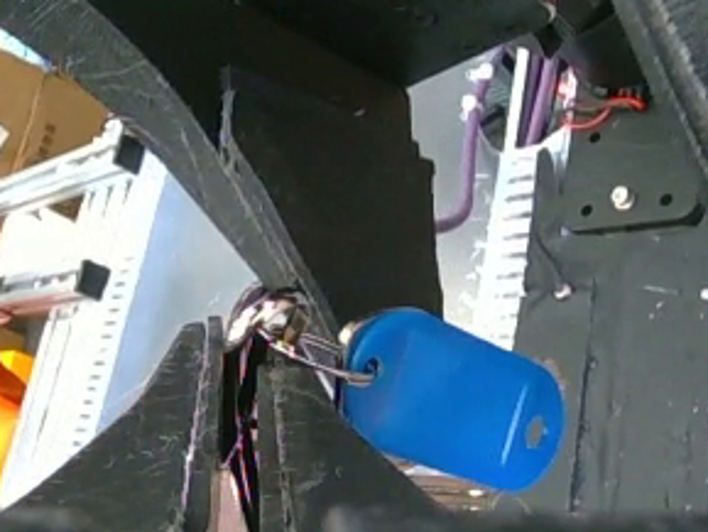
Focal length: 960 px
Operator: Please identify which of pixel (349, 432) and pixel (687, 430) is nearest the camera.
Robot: pixel (349, 432)
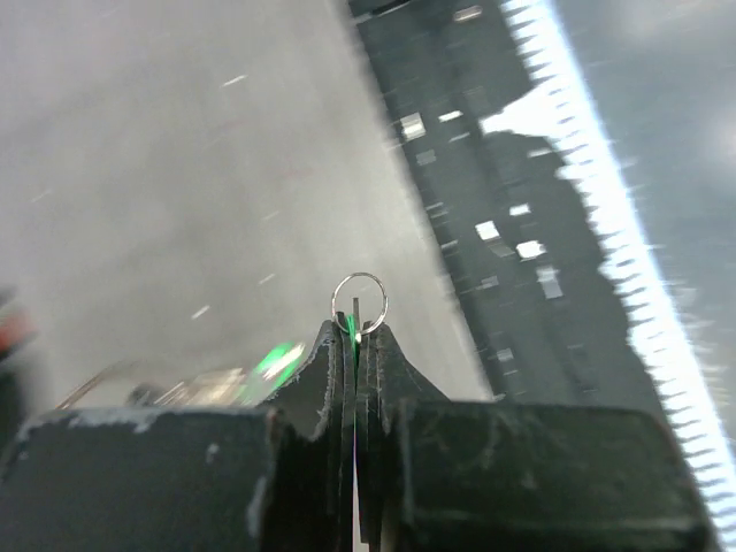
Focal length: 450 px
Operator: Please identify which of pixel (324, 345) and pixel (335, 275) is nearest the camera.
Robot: pixel (324, 345)
